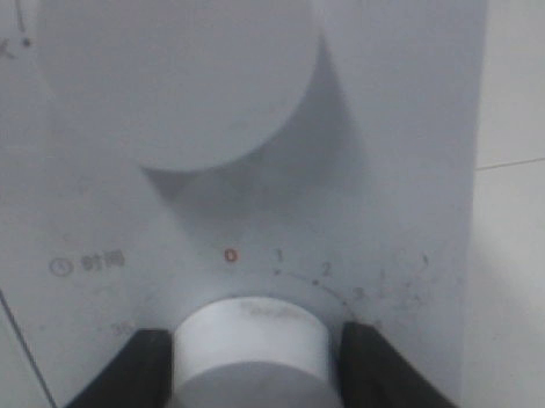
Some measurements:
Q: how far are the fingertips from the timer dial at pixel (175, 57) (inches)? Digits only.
2.8
